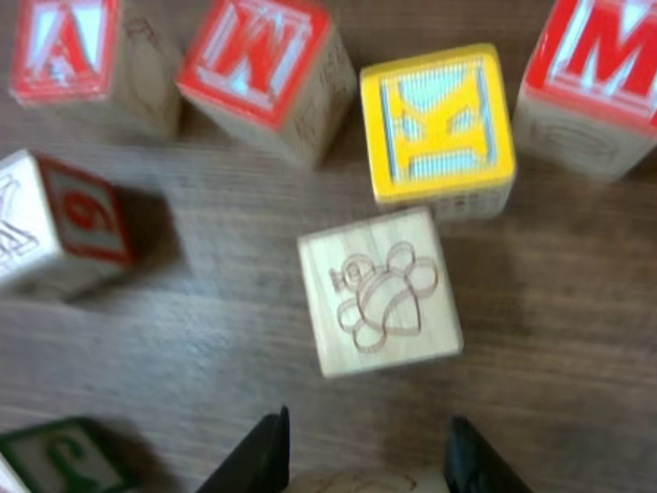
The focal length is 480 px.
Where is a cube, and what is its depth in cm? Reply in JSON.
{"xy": [440, 146], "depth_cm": 9.9}
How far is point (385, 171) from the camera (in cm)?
10.0
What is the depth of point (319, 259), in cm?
10.2
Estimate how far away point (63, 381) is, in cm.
14.4
